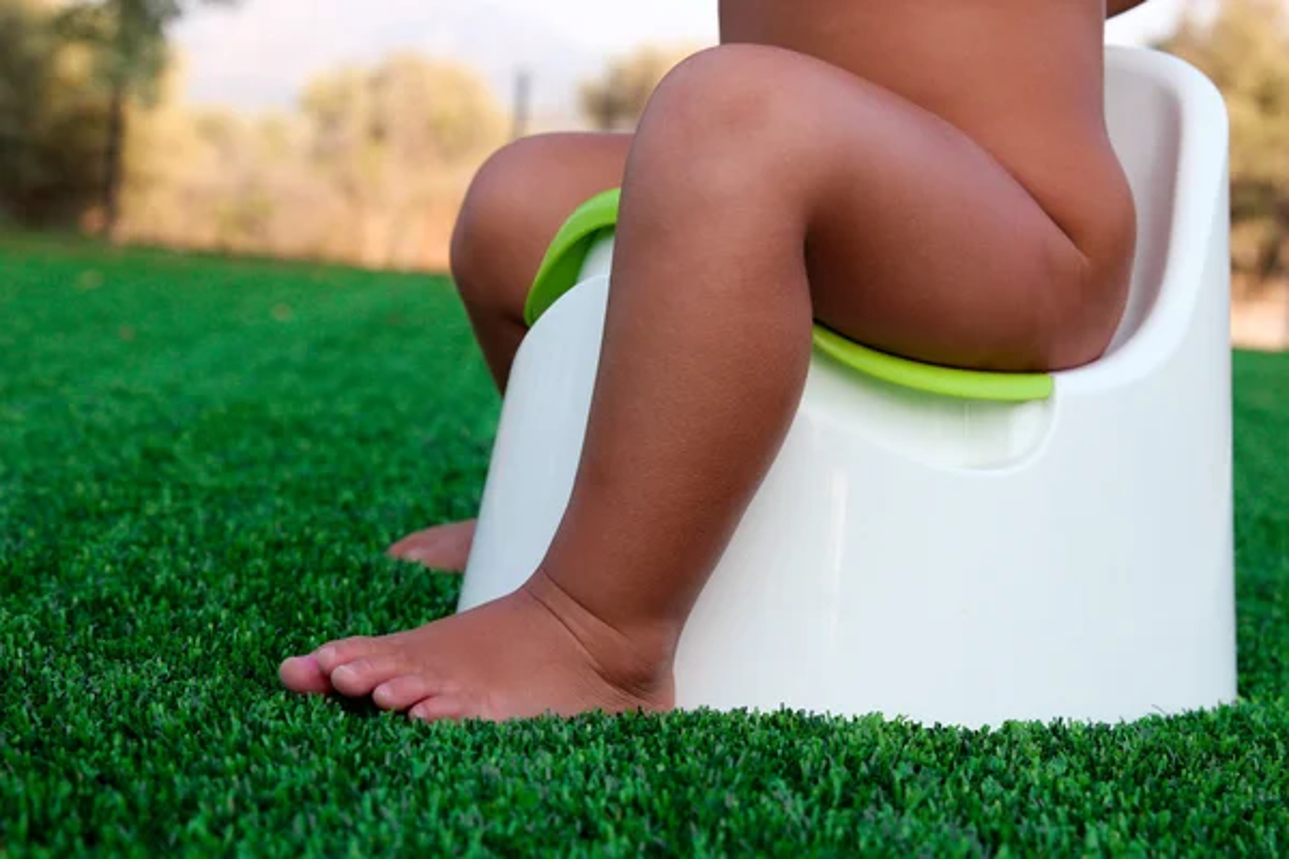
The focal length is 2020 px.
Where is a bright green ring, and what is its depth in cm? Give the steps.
Location: (826, 340)
Endpoints: (551, 250), (1049, 396)
Size in pixels = √((1049 − 551)² + (396 − 250)²) = 519 px
Physical size ≈ 18.4 cm
Distance from the camera = focal length × physical size ÷ size in pixels = 2020 × 18.4 ÷ 519 = 71.6 cm
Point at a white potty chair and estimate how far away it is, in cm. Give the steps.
Location: (950, 486)
Endpoints: (460, 602), (1227, 428)
Size in pixels = √((1227 − 460)² + (602 − 428)²) = 786 px
Physical size ≈ 27.8 cm
Distance from the camera = focal length × physical size ÷ size in pixels = 2020 × 27.8 ÷ 786 = 71.4 cm
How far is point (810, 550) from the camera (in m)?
0.691
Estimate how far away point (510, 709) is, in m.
0.648
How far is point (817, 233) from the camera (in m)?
0.664
